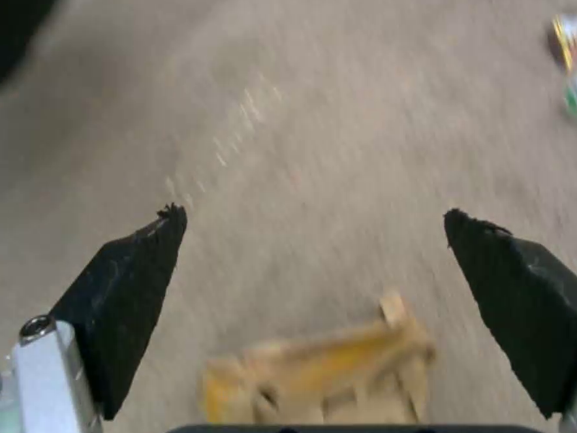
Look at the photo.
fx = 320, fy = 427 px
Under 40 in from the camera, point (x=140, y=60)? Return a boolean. true
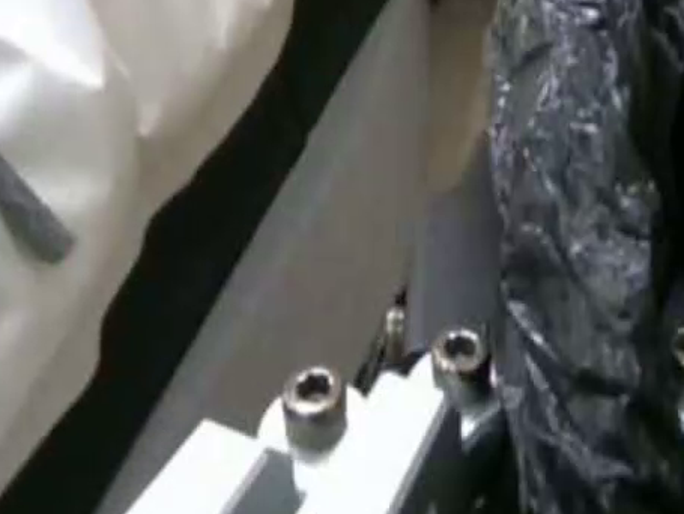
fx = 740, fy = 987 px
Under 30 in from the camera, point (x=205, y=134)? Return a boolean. true
